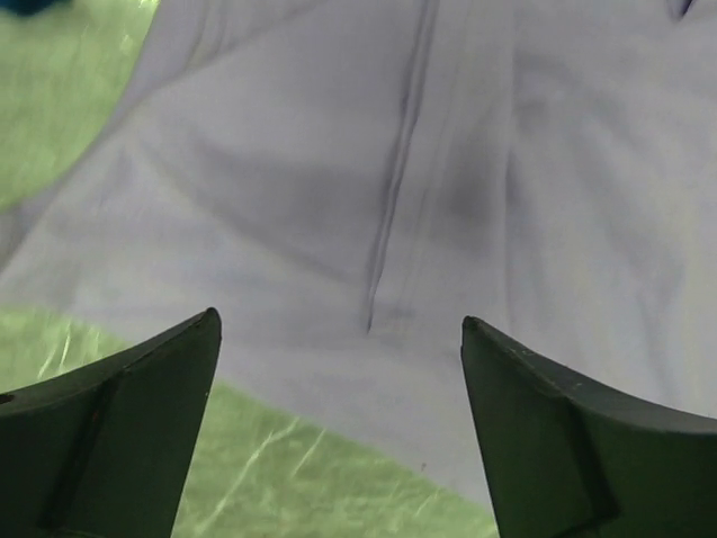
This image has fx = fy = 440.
I want to know how far the spot at pixel column 171, row 272 is from the camera. Answer: 21.7 cm.
How far away does the spot at pixel column 424, row 430 sit from the point where this was shot? Answer: 28.3 cm.
Is the spot at pixel column 263, row 411 more distant from the camera than 50 cm? Answer: No.
Between the spot at pixel column 206, row 81 and the spot at pixel column 358, row 319, which is at greater depth? Answer: The spot at pixel column 358, row 319.
